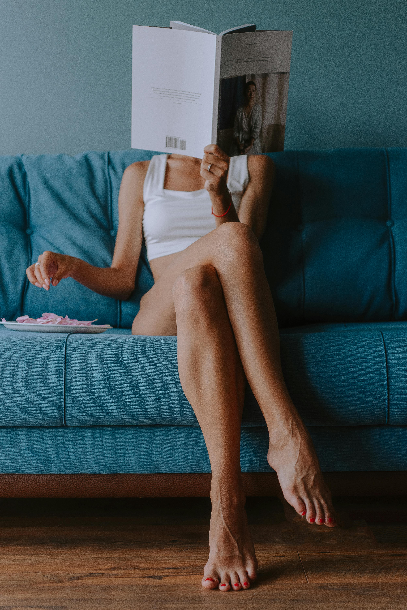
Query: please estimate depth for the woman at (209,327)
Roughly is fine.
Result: 1.2 m
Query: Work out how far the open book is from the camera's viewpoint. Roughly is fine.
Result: 1.4 m
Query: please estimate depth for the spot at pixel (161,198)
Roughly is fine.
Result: 1.8 m
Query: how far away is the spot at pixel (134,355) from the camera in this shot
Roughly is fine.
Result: 1.3 m
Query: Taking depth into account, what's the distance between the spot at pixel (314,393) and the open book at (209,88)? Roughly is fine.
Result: 0.7 m
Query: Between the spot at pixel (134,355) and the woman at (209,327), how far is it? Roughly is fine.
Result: 0.2 m
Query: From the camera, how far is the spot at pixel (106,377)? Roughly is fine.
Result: 1.3 m
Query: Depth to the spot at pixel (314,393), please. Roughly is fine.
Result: 1.3 m
